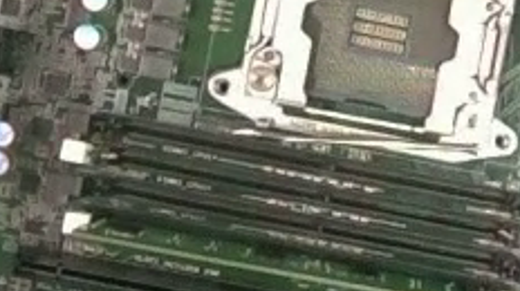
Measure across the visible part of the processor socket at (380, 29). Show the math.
Physical size ≈ 8.5 cm
Opposite edges: (253, 4), (502, 53)
Apparent size = √((502 - 253)² + (53 - 4)²) = 254 px
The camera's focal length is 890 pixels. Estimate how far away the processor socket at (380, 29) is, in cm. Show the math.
Depth = focal length × physical size / apparent size = 890 × 8.5 / 254 = 29.8 cm
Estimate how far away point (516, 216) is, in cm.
29.5
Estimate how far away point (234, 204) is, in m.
0.292
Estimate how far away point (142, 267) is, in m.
0.294
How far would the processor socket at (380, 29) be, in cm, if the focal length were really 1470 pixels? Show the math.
Depth = focal length × physical size / apparent size = 1470 × 8.5 / 254 = 49.2 cm
